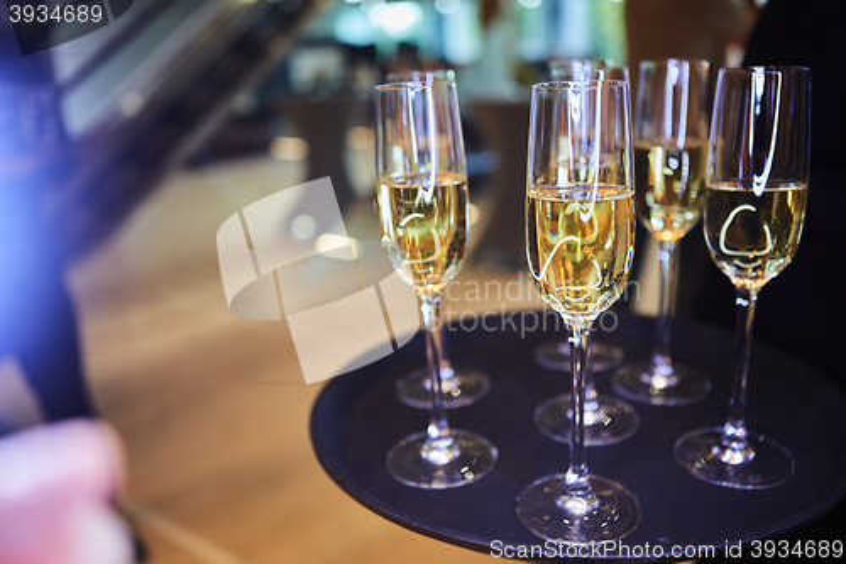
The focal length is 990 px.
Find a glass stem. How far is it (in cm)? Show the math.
Position in the image: (577, 407)
Edges: (577, 497), (579, 320)
Size in the image = √((579 − 577)² + (497 − 320)²) = 177 px
Real size ≈ 8.9 cm
Depth = focal length × real size ÷ size in the image = 990 × 8.9 ÷ 177 = 49.8 cm
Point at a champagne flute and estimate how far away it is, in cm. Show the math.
Position in the image: (581, 278)
Edges: (577, 542), (581, 82)
Size in the image = √((581 − 577)² + (542 − 82)²) = 460 px
Real size ≈ 22.1 cm
Depth = focal length × real size ÷ size in the image = 990 × 22.1 ÷ 460 = 47.6 cm
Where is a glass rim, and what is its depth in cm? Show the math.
Position in the image: (579, 83)
Edges: (532, 87), (626, 82)
Size in the image = √((626 − 532)² + (87 − 82)²) = 94 px
Real size ≈ 4.4 cm
Depth = focal length × real size ÷ size in the image = 990 × 4.4 ÷ 94 = 46.3 cm
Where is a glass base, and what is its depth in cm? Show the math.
Position in the image: (745, 461)
Edges: (674, 449), (792, 470)
Size in the image = √((792 − 674)² + (470 − 449)²) = 120 px
Real size ≈ 6.6 cm
Depth = focal length × real size ÷ size in the image = 990 × 6.6 ÷ 120 = 54.5 cm
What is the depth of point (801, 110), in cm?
50.4
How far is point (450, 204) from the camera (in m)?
0.553
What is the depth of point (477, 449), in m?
0.571
